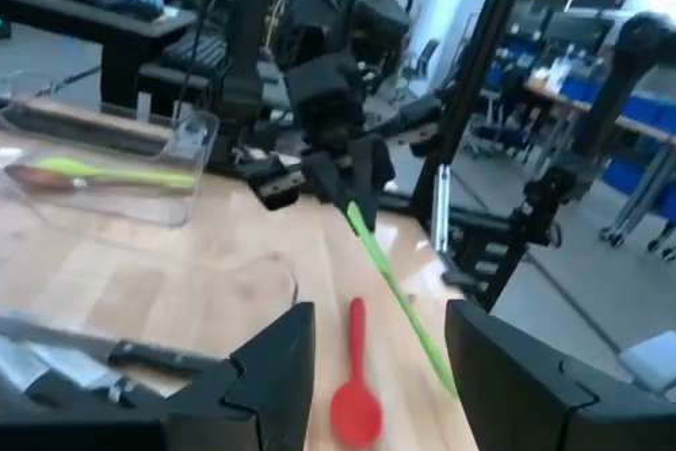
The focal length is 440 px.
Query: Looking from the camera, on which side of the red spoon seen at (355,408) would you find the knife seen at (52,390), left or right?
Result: left
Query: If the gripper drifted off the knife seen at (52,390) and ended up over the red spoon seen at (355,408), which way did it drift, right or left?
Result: right
